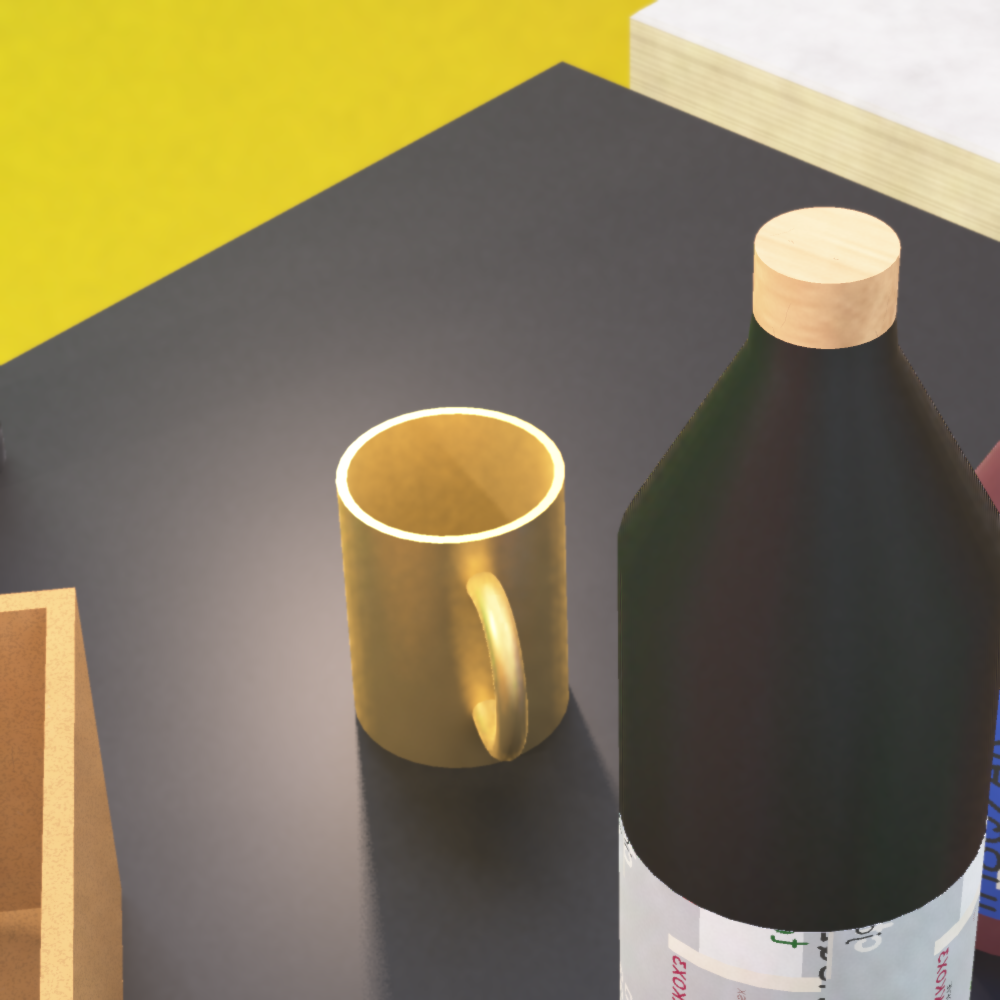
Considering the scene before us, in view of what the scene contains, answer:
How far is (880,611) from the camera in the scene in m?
0.595

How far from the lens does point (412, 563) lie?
872mm

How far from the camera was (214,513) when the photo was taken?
3.395 ft

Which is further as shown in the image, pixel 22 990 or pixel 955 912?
pixel 22 990

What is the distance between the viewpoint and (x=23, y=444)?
1074mm

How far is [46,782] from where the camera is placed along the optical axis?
743 millimetres

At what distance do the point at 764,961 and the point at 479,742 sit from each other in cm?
27.4

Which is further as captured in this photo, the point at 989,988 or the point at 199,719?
the point at 199,719

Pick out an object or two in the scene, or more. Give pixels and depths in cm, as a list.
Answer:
- bottle (808, 658): 59.6 cm

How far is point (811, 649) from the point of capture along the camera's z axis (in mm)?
595

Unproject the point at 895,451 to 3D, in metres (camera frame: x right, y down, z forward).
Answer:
(0.083, -0.010, 0.592)

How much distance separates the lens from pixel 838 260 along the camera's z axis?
579mm

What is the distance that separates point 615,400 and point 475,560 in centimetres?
22.9

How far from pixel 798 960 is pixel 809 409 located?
0.454 ft

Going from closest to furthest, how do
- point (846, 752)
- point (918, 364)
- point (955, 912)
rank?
point (846, 752), point (955, 912), point (918, 364)

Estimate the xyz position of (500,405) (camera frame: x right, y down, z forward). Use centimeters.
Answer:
(0.0, -3.6, 108.5)

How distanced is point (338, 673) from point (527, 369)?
193mm

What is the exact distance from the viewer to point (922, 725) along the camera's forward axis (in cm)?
61.2
